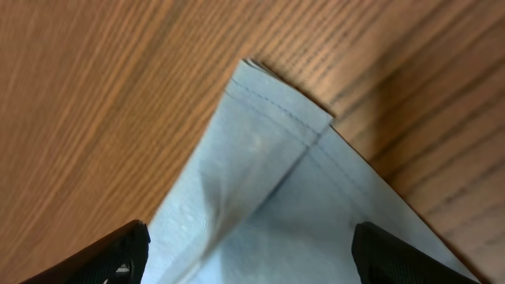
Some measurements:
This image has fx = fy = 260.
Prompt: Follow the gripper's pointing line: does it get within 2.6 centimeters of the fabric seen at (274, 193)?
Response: Yes.

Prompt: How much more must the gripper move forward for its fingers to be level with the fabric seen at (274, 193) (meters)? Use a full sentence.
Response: The fabric seen at (274, 193) lies ahead of the gripper tips, along the gripper axis, by 0.026 meters.

